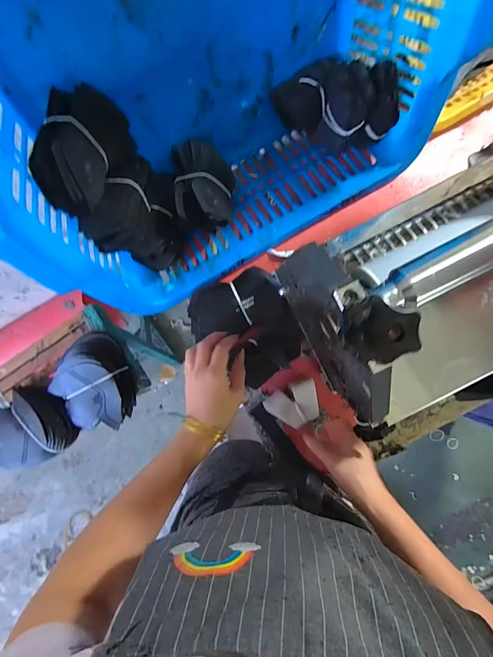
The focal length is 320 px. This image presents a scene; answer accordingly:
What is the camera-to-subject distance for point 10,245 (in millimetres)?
279

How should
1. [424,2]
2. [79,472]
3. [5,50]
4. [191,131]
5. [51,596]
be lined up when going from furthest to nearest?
[79,472]
[191,131]
[424,2]
[5,50]
[51,596]

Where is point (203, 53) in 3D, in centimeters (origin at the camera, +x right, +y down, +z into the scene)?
(-5.4, -34.9, 40.3)

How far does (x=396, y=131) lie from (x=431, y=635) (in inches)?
21.97

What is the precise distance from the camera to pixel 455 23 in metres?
0.344

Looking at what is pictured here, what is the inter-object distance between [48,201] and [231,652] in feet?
1.394

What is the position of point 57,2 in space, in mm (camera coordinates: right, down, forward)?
(-188, -324, 316)

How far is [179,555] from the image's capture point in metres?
0.237

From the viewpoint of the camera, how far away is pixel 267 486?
43.9cm

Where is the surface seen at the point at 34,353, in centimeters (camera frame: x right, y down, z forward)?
(-50.2, 5.8, 75.2)

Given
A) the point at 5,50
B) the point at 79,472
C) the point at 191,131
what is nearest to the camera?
the point at 5,50

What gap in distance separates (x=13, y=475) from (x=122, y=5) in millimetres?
1527

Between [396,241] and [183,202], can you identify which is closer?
[396,241]

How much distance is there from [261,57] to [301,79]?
0.219 ft

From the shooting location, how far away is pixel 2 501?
1.261 m

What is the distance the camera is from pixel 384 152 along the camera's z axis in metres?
0.488

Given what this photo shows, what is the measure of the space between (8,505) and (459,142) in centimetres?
180.4

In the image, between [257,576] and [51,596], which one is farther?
[51,596]

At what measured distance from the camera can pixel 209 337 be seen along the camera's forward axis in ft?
1.378

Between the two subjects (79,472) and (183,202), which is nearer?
(183,202)

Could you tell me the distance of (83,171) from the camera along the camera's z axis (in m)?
0.342

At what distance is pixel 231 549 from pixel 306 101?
0.572 m

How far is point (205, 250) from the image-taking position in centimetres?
50.1
